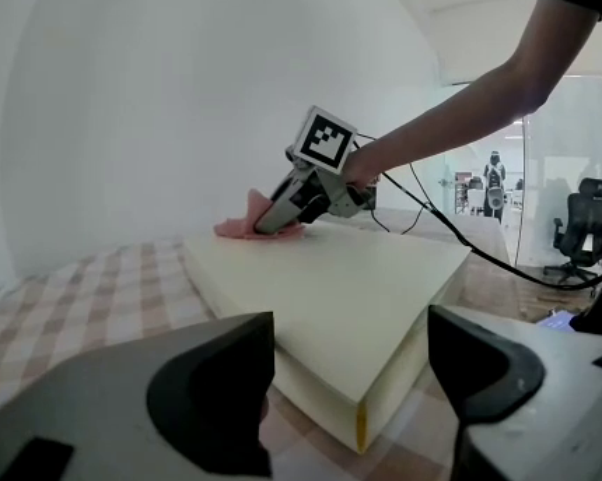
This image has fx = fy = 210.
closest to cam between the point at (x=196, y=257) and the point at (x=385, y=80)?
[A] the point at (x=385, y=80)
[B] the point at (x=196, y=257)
[B]
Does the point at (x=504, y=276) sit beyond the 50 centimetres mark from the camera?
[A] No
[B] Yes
[A]
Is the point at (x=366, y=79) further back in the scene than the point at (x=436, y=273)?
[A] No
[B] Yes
[B]
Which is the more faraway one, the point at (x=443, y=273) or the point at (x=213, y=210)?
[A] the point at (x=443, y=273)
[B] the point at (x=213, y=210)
[B]
